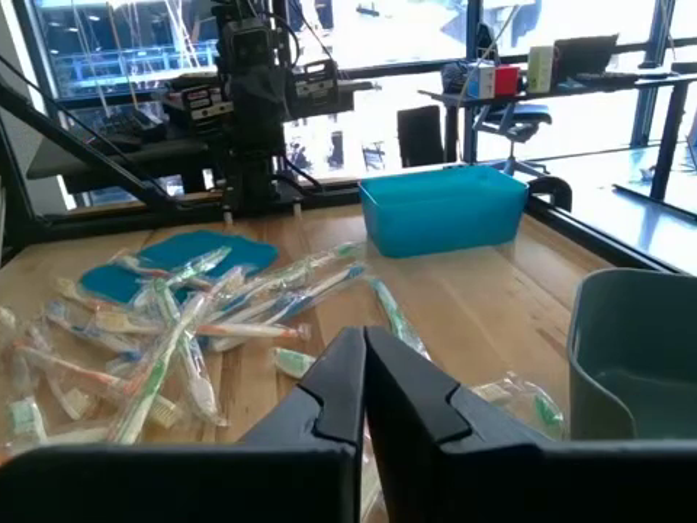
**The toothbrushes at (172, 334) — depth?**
0.37 m

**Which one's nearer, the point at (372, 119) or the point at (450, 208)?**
the point at (450, 208)

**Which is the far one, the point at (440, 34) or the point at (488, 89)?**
the point at (440, 34)

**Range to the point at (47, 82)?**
3.33 m

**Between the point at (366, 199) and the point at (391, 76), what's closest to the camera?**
the point at (366, 199)

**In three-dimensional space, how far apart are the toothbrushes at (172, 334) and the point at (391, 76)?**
3.64 m

